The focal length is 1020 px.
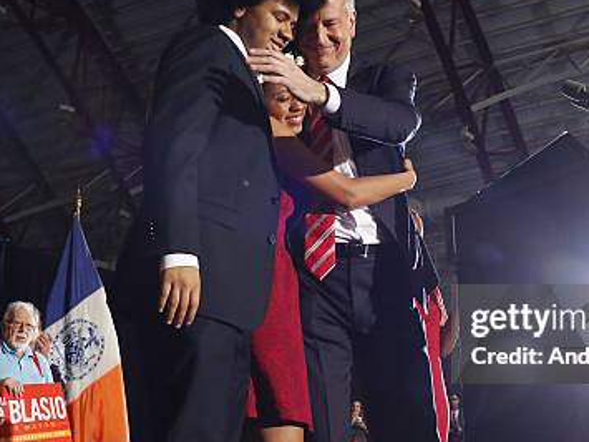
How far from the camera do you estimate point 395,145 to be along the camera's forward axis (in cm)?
222

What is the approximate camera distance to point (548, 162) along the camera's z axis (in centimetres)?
313

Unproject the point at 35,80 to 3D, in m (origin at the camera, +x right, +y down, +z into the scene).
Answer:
(-3.52, -1.91, 14.21)

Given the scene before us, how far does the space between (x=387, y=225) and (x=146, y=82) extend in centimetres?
1191

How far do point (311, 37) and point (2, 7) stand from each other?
11.6m

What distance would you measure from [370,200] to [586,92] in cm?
255

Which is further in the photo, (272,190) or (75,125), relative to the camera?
(75,125)

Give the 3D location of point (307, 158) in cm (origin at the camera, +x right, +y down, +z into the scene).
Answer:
(3, -13, 213)

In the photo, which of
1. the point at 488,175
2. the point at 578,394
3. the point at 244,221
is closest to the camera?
the point at 244,221

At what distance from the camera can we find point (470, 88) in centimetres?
1267

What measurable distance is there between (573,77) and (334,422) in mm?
10678

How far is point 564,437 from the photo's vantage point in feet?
9.32

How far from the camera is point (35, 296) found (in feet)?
40.7

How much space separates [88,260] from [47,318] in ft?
1.61

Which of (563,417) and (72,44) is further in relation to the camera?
(72,44)

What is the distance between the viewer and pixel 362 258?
6.98 feet

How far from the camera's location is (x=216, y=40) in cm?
192

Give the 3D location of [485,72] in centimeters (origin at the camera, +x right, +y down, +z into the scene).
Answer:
(232, -181, 1236)

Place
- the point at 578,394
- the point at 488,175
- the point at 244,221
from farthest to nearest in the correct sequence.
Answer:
the point at 488,175 > the point at 578,394 > the point at 244,221

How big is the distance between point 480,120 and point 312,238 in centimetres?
1113

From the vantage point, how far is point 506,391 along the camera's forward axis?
2972 millimetres

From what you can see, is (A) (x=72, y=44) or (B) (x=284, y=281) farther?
(A) (x=72, y=44)

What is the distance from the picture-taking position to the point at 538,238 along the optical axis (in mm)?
3031
